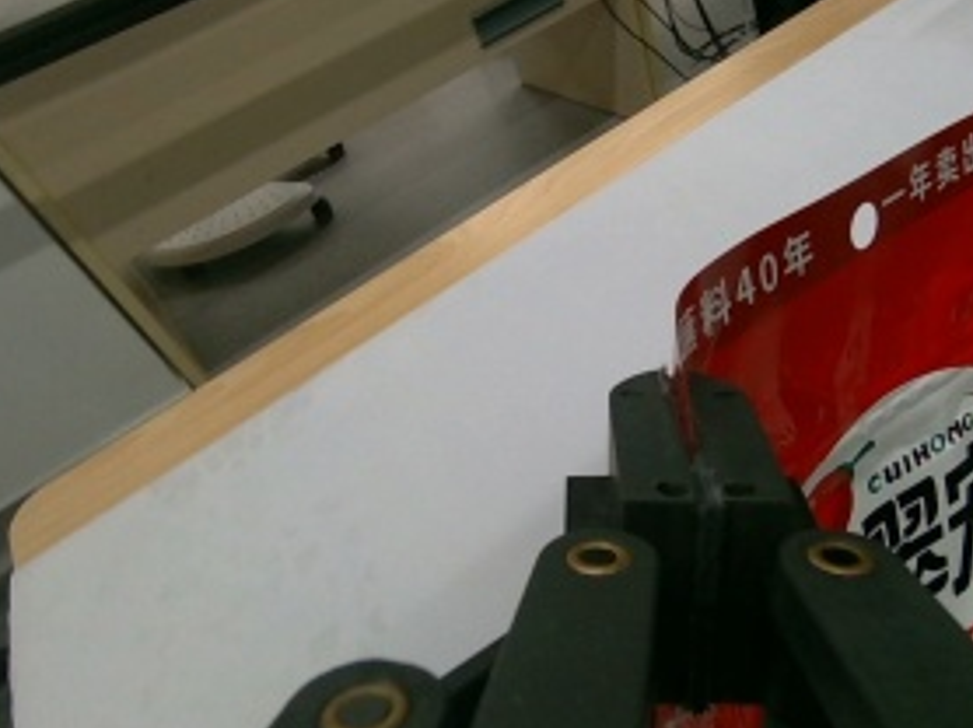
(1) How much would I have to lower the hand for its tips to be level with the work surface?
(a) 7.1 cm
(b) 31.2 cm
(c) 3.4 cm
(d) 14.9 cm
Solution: d
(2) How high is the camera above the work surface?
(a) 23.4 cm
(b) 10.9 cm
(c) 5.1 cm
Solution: a
